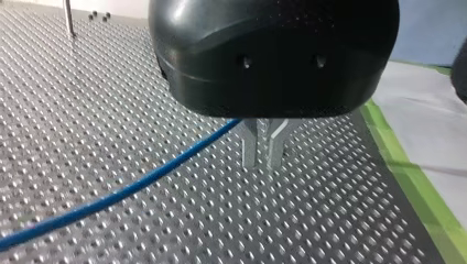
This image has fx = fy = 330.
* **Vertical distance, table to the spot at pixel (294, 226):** 0.0 inches
